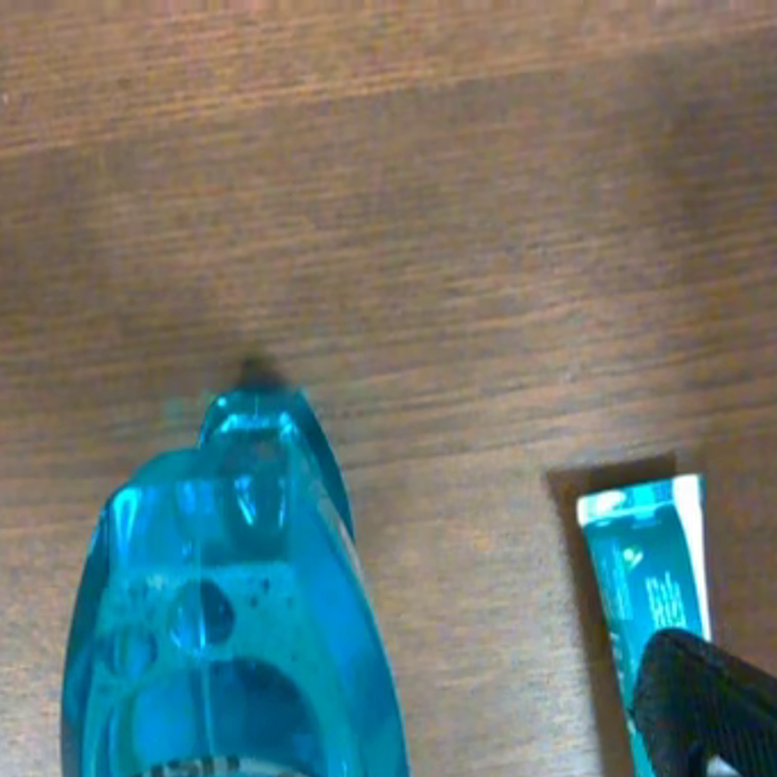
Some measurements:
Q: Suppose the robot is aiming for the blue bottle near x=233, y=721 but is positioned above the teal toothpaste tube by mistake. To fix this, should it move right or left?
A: left
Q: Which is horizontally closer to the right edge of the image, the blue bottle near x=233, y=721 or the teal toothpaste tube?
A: the teal toothpaste tube
